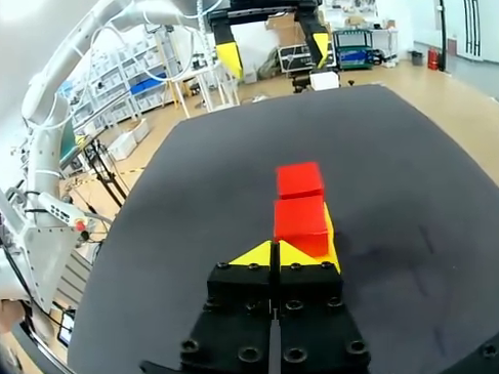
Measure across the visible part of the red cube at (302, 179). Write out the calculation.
Real span ~ 3.1 cm
Opposite edges: (276, 182), (320, 178)
Apparent span = sqrt((320 - 276)**2 + (182 - 178)**2) = 44 px
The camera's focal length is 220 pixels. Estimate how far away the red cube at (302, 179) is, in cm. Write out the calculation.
Depth = focal length * real span / apparent span = 220 * 3.1 / 44 = 15.5 cm
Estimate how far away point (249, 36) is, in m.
3.44
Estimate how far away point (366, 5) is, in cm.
325.4
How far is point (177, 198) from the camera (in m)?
0.34
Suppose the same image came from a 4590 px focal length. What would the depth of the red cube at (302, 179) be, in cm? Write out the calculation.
Depth = focal length * real span / apparent span = 4590 * 3.1 / 44 = 323.4 cm
